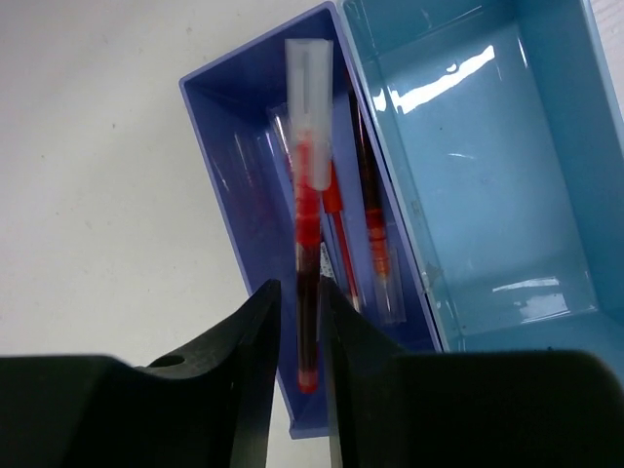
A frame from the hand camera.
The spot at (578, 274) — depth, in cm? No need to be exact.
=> 19 cm
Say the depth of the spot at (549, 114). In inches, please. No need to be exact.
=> 7 in
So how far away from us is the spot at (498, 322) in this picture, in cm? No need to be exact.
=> 20 cm
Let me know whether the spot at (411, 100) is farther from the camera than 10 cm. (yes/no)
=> Yes
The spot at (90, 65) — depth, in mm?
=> 269 mm
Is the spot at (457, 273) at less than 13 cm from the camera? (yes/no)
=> No
